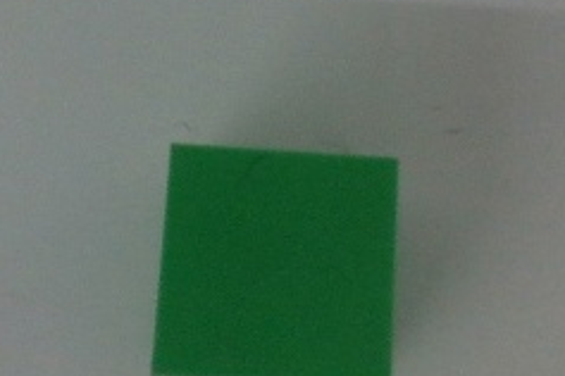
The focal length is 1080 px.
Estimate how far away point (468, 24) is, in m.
0.299
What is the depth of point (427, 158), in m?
0.291
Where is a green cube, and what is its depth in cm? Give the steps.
Position in the image: (275, 296)
Endpoints: (162, 259), (391, 276)
Size in the image = √((391 - 162)² + (276 - 259)²) = 230 px
True size ≈ 5.0 cm
Depth = focal length · true size / size in the image = 1080 · 5.0 / 230 = 23.5 cm
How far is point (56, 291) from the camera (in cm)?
28.7
